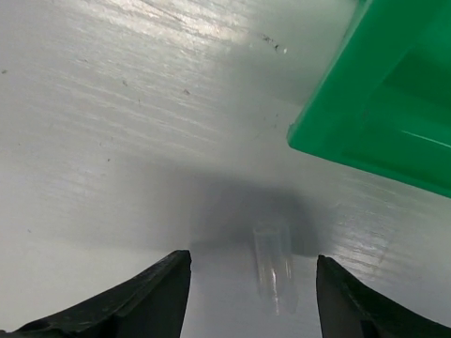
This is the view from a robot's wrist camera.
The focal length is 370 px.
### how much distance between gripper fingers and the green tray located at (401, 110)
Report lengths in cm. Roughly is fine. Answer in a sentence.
Measured at the fingertips, my distance to the green tray located at (401, 110) is 8 centimetres.

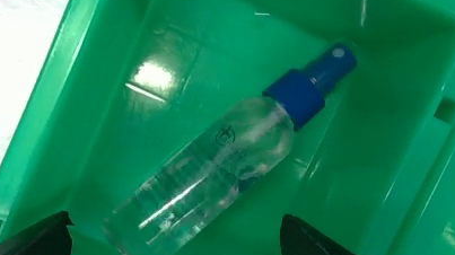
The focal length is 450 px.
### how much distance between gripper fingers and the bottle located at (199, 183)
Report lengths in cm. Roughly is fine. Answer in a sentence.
Measured at the fingertips, my distance to the bottle located at (199, 183) is 3 centimetres.

